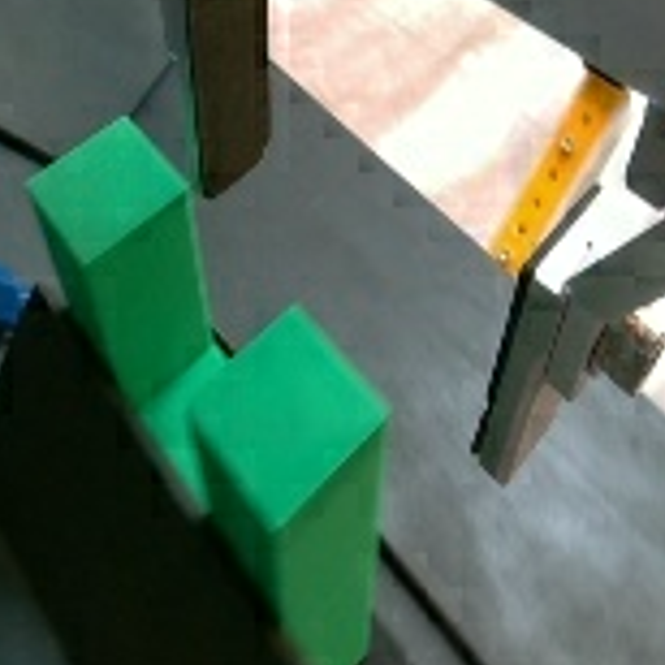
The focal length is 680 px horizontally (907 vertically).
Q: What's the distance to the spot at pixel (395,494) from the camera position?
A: 15.6 inches.
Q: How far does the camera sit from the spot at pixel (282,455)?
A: 5.1 inches.
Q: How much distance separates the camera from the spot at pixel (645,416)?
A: 17.3 inches.
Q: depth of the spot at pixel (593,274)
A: 3.9 inches.
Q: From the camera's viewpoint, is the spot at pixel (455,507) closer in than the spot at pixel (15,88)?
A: Yes.
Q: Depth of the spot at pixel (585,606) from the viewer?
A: 14.4 inches.
